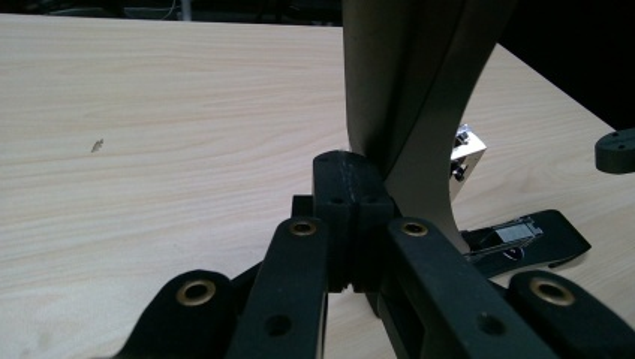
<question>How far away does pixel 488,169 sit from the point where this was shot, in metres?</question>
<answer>Somewhere near 0.362 m.</answer>
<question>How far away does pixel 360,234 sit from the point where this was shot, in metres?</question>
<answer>Somewhere near 0.082 m.</answer>
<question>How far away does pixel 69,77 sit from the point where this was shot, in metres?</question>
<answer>Somewhere near 0.308 m.</answer>
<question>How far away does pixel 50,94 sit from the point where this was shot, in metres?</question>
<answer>Somewhere near 0.288 m.</answer>
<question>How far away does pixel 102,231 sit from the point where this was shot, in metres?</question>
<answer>Somewhere near 0.220 m.</answer>
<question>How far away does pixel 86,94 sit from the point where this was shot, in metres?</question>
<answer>Somewhere near 0.298 m.</answer>
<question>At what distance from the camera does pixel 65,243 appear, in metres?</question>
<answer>0.209 m.</answer>
